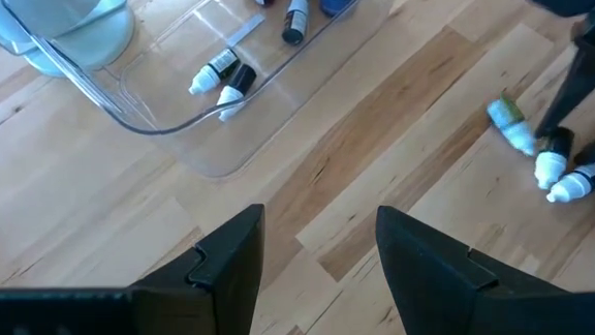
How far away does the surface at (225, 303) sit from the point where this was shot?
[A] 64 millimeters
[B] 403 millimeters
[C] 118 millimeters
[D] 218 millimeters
A
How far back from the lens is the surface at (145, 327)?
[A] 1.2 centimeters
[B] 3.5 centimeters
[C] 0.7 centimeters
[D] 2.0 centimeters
B
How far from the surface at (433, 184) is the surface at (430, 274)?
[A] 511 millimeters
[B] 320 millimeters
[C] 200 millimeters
C
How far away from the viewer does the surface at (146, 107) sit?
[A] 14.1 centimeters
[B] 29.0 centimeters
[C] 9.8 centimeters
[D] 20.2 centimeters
B
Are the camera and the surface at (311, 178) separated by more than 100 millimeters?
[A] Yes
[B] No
A
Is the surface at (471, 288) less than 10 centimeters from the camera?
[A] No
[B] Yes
B
